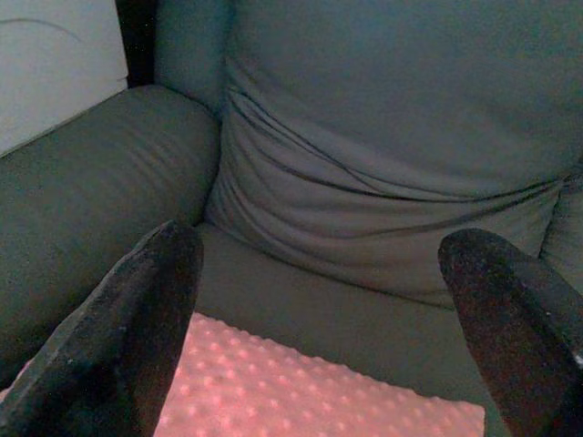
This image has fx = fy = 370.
### Which of the spot at pixel (x=523, y=319) or the spot at pixel (x=355, y=196) is the shorter distance from the camera? Answer in a sentence.
Between the spot at pixel (x=523, y=319) and the spot at pixel (x=355, y=196), the lens is nearest to the spot at pixel (x=523, y=319).

### If I'm looking through this camera, how far away is the spot at pixel (x=404, y=362)? Answer in a sentence.
The range from the camera to the spot at pixel (x=404, y=362) is 428 millimeters.

### Quick one: depth of the spot at pixel (x=566, y=123)? Answer in a sentence.
The camera depth at the spot at pixel (x=566, y=123) is 399 millimeters.

### Do you think the spot at pixel (x=426, y=215) or the spot at pixel (x=475, y=241) is closer to the camera? Answer in a sentence.
Of the spot at pixel (x=426, y=215) and the spot at pixel (x=475, y=241), the one in front from the camera's view is the spot at pixel (x=475, y=241).

### Not the pixel distance, the real one: how far is the spot at pixel (x=475, y=241) from the spot at pixel (x=47, y=281)? Answer in a sentence.
A string stretched from the spot at pixel (x=475, y=241) to the spot at pixel (x=47, y=281) would measure 397 millimeters.

